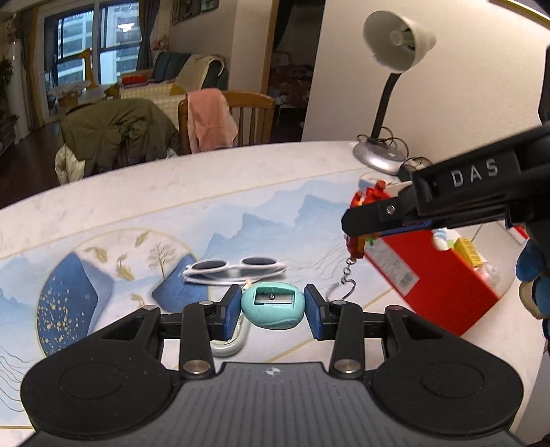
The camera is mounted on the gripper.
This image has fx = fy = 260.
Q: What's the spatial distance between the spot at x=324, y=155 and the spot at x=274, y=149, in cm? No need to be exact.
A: Around 13 cm.
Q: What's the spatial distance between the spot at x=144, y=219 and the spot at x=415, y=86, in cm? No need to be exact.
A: Around 90 cm.
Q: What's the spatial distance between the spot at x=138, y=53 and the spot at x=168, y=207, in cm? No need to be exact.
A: Around 468 cm.
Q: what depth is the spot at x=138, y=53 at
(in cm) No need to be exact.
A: Around 326 cm.
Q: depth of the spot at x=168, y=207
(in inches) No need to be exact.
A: Around 16 in.
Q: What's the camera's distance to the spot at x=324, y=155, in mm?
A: Around 652 mm.
